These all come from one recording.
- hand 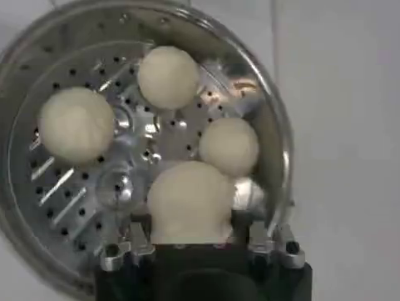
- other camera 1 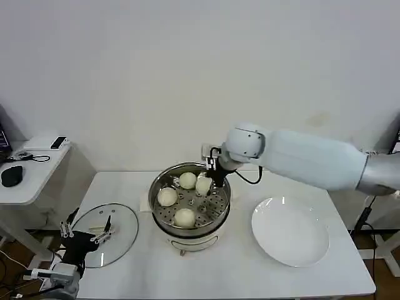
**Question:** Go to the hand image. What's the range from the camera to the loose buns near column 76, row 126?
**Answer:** 10 inches

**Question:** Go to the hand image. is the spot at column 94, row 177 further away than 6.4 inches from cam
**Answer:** Yep

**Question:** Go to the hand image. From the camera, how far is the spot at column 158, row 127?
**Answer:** 13 inches

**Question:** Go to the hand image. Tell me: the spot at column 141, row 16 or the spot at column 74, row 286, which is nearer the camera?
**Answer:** The spot at column 74, row 286

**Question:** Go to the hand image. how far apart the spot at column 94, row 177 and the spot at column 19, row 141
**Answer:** 3 inches

